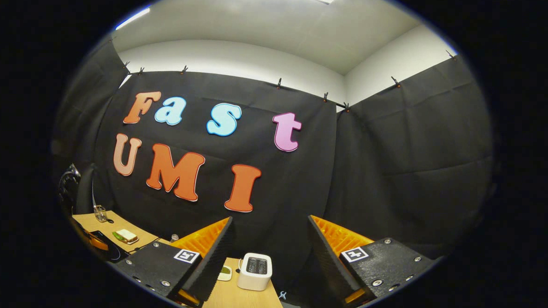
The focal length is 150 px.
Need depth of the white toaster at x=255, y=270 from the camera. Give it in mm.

That's 394 millimeters.

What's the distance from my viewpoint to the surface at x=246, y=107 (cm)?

The surface at x=246, y=107 sits about 81.0 centimeters away.

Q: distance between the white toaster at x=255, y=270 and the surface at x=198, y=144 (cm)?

About 72.1 centimeters apart.

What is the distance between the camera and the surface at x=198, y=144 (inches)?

About 29.0 inches from the camera.

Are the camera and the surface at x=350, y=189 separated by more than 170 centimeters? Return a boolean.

False

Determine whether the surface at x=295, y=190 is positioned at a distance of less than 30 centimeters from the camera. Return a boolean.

False

